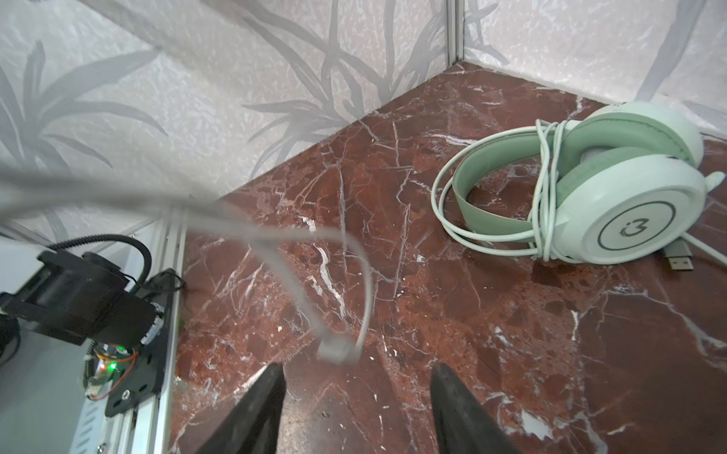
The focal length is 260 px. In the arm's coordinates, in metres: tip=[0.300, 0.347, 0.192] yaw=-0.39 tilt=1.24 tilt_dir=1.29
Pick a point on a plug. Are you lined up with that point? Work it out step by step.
Plug: at (334, 351)
Spot straight below the gripper: (415, 438)
Offset right in the image ≈ -0.076 m
Offset up in the image ≈ 0.075 m
Image right, in the arm's axes = (cos(yaw), sin(yaw)) = (cos(-0.39), sin(-0.39)) = (0.925, -0.380)
Image up, in the arm's axes = (-sin(yaw), cos(yaw)) = (0.380, 0.925)
Move = offset right × image right + offset up × image up = -0.076 × (0.925, -0.380) + 0.075 × (0.380, 0.925) = (-0.042, 0.098) m
Goal = tip + move = (0.300, 0.347) + (-0.042, 0.098) = (0.258, 0.445) m
Length of the move = √((-0.042)² + 0.098²) = 0.107 m
Lined up (within 0.02 m)? 0.107 ≥ 0.02, so no
